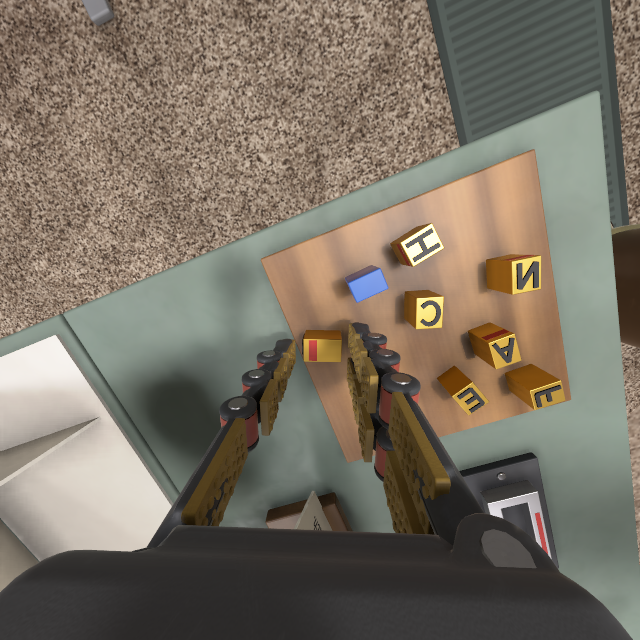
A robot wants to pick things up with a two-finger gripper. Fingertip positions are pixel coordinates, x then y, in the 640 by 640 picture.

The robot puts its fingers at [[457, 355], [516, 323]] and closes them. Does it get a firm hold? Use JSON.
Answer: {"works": true}

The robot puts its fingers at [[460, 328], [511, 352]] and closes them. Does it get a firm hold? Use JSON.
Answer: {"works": true}

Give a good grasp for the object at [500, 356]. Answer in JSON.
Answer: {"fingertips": [[460, 351], [514, 331]]}

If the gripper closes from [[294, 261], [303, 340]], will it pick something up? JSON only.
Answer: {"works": false, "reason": "finger_hits_object"}

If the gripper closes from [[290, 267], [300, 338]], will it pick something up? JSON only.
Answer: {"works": false, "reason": "finger_hits_object"}

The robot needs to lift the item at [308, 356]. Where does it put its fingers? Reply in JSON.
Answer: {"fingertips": [[321, 365], [322, 317]]}

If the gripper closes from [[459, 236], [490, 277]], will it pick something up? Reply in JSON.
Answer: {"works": false, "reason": "misses"}

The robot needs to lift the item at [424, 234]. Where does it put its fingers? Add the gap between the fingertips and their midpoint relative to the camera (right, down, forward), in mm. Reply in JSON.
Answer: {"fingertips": [[380, 237], [439, 255]], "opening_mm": 44, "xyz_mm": [63, -52, 180]}

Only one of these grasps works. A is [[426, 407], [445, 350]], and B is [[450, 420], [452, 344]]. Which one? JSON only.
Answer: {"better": "B", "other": "slips"}

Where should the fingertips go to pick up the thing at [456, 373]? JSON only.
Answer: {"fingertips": [[436, 399], [478, 369]]}

